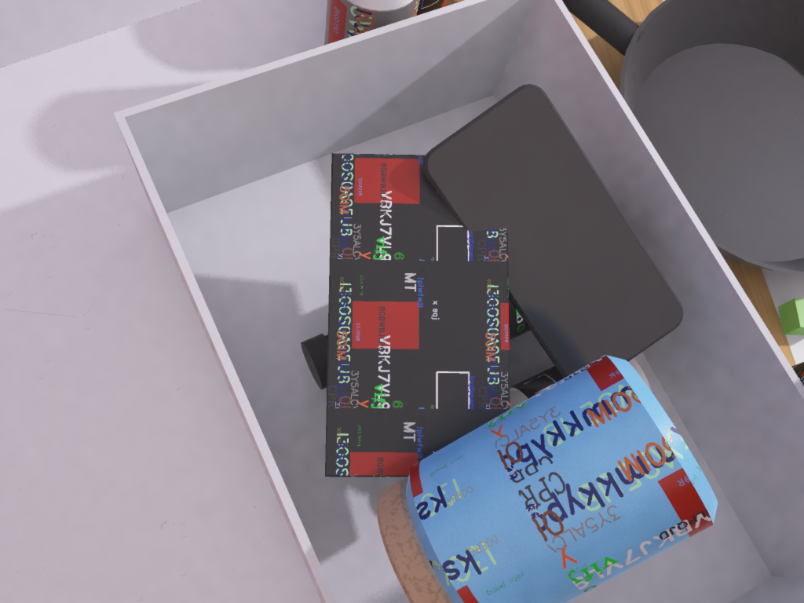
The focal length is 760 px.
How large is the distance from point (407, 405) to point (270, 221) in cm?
18.8

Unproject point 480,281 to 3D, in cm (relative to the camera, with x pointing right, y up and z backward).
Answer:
(3.9, 1.0, -38.4)

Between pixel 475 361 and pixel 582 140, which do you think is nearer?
pixel 475 361

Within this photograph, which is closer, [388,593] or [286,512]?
[286,512]

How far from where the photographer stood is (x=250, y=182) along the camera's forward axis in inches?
20.00

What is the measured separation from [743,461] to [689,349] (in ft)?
0.239

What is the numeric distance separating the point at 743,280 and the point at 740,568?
0.196m

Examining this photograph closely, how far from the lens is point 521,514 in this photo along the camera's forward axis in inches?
11.52

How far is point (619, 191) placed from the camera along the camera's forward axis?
1.512 ft

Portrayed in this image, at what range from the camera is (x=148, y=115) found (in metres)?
0.390

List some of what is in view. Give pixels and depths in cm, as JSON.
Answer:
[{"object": "jar", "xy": [547, 496], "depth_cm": 29.1}, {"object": "phone", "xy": [554, 232], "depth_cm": 39.0}]

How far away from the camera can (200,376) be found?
1.532 ft

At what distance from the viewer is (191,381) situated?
18.31 inches

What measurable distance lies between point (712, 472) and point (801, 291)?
0.513ft

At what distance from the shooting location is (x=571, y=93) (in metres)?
0.466

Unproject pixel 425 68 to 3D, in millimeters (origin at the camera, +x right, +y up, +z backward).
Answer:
(15, 146, -477)

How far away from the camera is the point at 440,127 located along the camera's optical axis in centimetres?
54.3

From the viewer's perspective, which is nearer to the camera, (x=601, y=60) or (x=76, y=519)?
(x=76, y=519)
